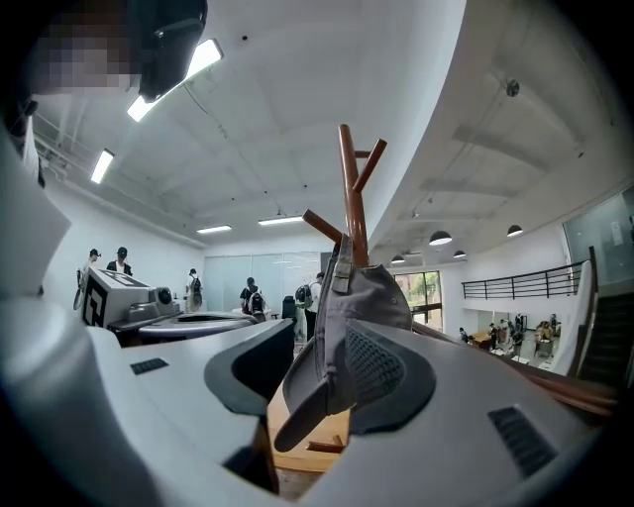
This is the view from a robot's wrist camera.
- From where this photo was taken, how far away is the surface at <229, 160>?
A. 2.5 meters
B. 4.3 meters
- A. 2.5 meters
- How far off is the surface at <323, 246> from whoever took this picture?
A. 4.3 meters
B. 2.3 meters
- A. 4.3 meters
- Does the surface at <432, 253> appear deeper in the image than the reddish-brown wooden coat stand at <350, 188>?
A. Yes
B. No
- A. Yes
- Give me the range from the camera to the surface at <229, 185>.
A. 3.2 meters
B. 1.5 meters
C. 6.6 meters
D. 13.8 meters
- A. 3.2 meters
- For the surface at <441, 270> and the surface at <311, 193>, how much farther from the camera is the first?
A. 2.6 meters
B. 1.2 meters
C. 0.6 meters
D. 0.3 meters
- A. 2.6 meters
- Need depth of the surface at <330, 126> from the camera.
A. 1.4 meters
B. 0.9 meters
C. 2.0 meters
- C. 2.0 meters
